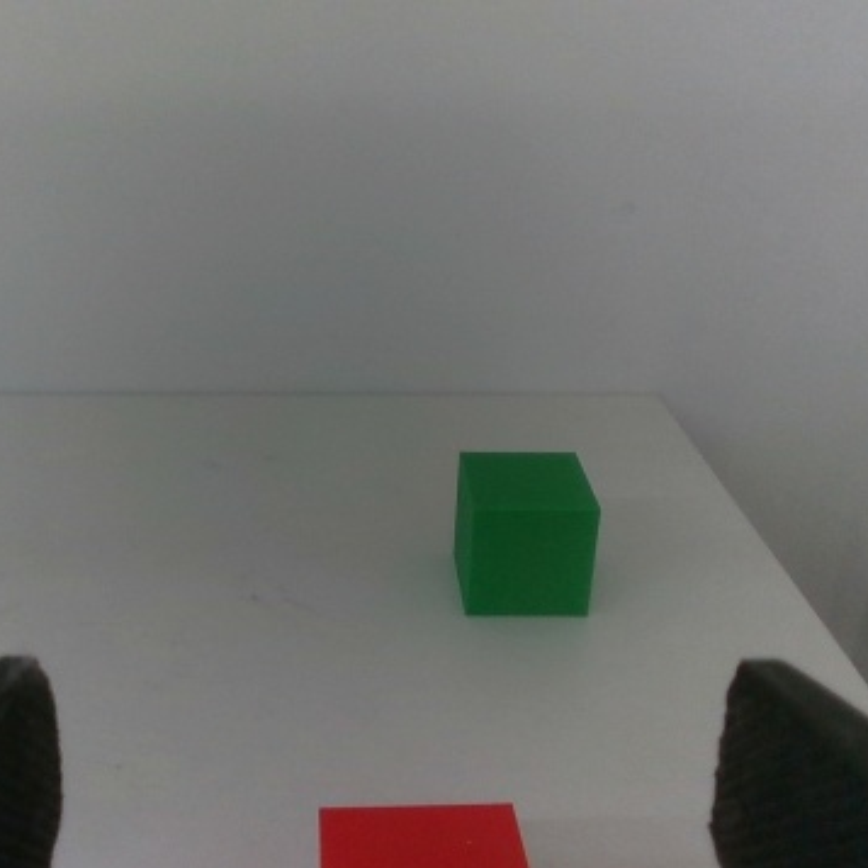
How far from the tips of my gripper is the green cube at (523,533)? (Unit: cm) Roughly 32.3 centimeters.
